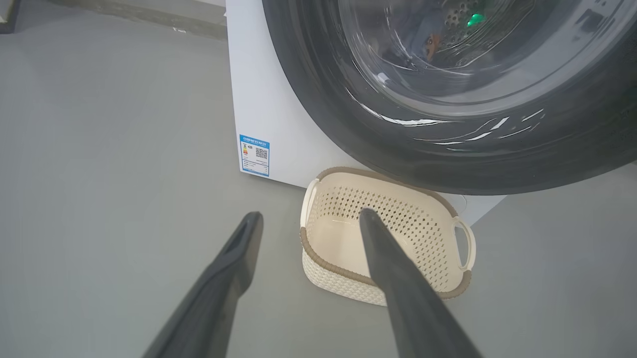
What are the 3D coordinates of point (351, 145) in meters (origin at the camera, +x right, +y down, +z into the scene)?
(0.056, -0.047, 0.406)

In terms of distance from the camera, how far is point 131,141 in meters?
0.608

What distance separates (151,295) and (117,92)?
64.9 cm

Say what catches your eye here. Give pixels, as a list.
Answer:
- clothes [429, 42]

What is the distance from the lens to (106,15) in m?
1.016

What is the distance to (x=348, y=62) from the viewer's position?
35.6cm

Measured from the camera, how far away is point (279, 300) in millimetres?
422

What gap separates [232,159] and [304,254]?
0.352m

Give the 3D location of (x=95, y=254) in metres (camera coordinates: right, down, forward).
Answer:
(-0.396, 0.145, 0.417)

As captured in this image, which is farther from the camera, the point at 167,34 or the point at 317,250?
the point at 167,34

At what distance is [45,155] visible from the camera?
530 mm

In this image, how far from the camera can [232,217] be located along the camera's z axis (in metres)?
0.516

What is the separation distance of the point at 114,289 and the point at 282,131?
0.393 m

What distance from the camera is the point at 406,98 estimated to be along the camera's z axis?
38.3cm

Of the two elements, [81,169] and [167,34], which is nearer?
[81,169]

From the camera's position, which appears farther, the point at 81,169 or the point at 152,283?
the point at 81,169

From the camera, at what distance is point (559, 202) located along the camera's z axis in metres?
0.745

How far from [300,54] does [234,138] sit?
40.1 centimetres
